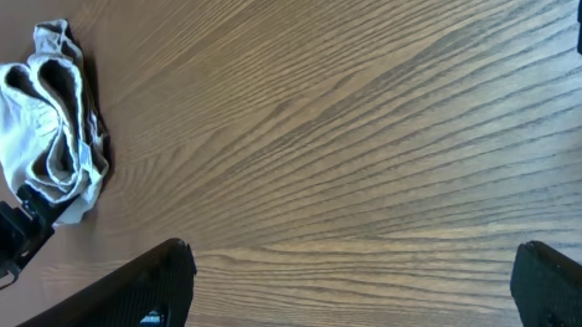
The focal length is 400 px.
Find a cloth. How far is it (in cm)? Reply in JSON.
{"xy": [37, 101], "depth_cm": 57.4}
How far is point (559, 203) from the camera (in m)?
0.22
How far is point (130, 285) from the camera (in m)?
0.07
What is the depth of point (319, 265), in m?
0.34
